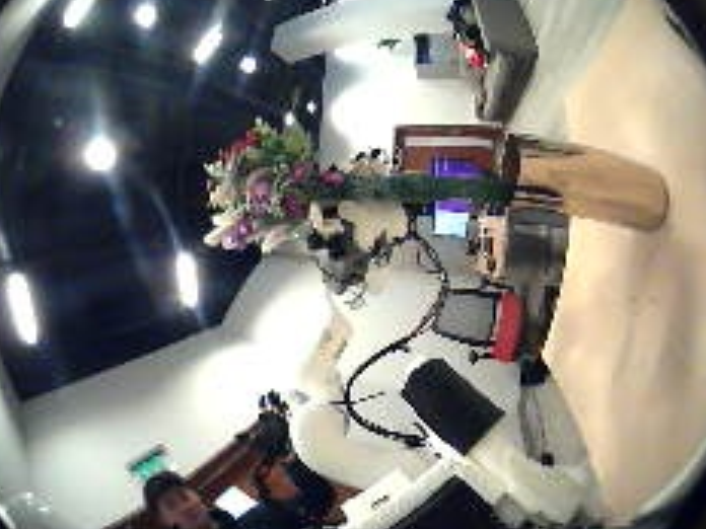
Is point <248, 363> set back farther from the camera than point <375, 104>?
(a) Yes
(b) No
b
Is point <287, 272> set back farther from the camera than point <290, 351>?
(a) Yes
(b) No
a
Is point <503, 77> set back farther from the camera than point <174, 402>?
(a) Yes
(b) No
a
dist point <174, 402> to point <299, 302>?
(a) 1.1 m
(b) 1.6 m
b
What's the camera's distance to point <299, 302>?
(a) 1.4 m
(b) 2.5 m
b
